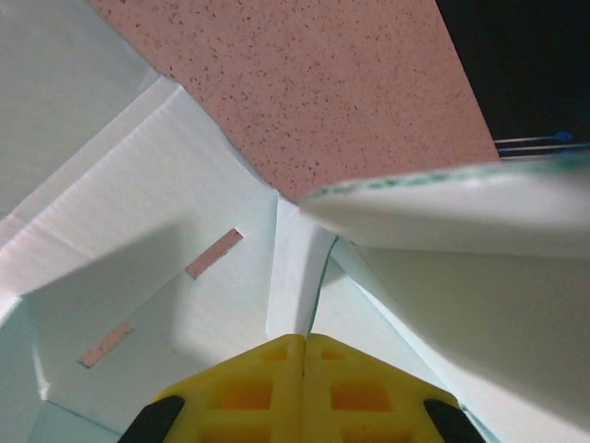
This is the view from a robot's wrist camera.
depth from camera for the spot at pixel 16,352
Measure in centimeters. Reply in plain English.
Looks like 18.2 cm.

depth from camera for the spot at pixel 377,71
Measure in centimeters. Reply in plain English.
Looks like 35.5 cm.

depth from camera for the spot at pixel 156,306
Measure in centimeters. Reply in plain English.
Looks like 23.3 cm.

